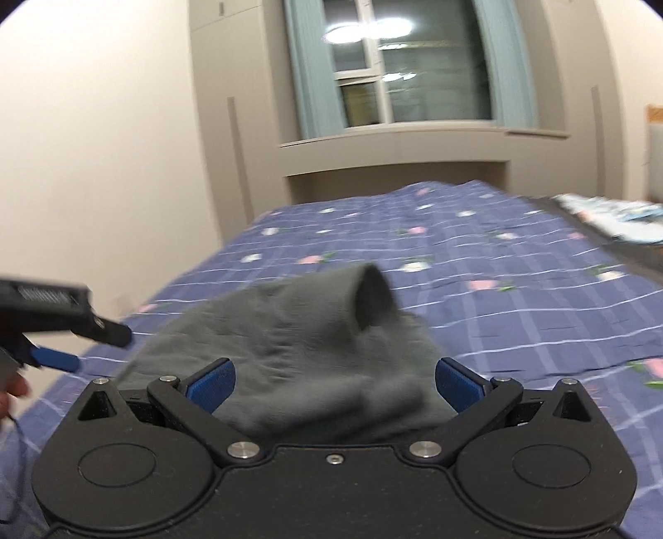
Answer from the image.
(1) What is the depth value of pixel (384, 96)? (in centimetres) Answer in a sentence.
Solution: I'd say 207 cm.
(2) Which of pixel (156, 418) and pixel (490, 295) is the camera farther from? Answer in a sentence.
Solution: The farther one is pixel (490, 295).
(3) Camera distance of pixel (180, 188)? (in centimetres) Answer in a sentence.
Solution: It's roughly 162 cm from the lens.
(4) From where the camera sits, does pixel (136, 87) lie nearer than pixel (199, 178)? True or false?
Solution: true
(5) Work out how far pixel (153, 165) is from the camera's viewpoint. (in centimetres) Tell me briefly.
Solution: 138 cm or so.
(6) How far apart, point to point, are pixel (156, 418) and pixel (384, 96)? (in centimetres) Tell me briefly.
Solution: About 254 cm apart.
